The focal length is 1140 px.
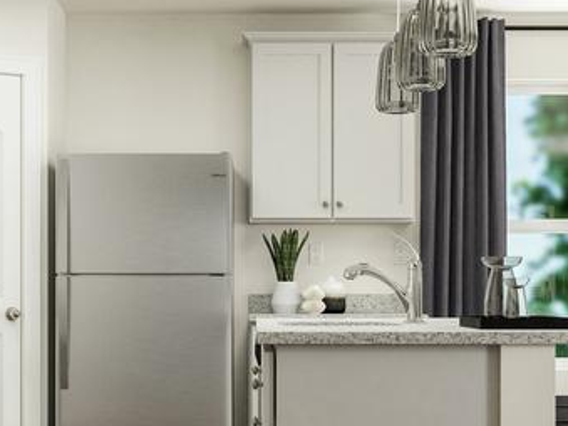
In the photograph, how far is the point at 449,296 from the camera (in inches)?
232

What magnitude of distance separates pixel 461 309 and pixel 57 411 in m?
2.09

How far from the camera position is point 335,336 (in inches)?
113

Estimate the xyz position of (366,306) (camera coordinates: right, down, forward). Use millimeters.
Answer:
(427, 484, 5904)

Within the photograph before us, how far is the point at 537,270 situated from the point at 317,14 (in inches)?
71.6

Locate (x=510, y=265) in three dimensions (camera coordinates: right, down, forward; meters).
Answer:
(0.62, 0.14, 3.11)

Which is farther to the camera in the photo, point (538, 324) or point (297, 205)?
point (297, 205)

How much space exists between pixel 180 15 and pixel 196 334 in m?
1.76

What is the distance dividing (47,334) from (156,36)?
5.52ft

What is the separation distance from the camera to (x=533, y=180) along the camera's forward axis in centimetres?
618

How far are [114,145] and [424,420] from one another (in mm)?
3492

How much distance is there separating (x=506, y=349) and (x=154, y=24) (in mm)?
3697

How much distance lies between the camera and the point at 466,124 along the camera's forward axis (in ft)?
19.7

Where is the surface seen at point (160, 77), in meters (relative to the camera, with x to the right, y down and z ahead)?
(-0.66, -0.71, 6.08)

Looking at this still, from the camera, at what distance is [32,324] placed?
17.9 ft

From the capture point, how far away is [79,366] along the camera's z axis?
541cm

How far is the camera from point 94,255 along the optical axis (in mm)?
5467

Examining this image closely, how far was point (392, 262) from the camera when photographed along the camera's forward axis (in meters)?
5.97

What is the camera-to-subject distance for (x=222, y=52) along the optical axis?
6.10 meters

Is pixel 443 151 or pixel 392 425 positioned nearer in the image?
pixel 392 425

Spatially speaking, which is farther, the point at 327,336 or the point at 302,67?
the point at 302,67
